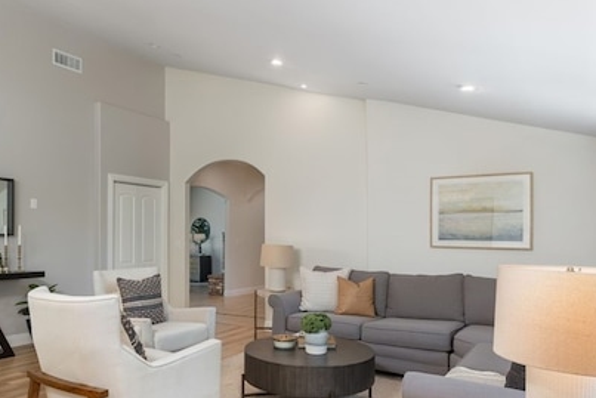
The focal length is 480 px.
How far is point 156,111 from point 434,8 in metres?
4.95

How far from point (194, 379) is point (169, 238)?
4.63m

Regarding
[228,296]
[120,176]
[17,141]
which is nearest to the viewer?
[17,141]

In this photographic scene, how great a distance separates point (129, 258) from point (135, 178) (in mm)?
1082

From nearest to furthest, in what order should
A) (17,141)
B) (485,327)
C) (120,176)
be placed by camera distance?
(485,327) < (17,141) < (120,176)

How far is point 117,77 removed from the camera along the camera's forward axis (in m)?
6.22

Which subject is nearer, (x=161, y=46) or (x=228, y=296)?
(x=161, y=46)

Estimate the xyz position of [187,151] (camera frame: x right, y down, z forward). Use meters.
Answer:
(-1.65, -0.69, 7.01)

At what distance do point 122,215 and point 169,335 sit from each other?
118 inches

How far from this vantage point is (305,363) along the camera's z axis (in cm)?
301

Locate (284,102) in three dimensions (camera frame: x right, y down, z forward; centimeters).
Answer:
(-20, -126, 655)

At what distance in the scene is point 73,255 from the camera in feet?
18.0

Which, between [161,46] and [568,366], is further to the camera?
[161,46]

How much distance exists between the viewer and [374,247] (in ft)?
18.9

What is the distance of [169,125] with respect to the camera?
6997 mm

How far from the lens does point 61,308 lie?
6.65 ft

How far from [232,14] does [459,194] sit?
3073 millimetres

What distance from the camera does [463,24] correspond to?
280 centimetres

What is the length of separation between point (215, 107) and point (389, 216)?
296 centimetres

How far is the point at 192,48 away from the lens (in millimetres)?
5463

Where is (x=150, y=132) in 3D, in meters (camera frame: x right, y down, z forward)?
(-2.09, -0.92, 6.65)

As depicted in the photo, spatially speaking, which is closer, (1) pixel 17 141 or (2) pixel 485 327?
(2) pixel 485 327

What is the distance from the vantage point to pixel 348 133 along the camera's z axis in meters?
6.13
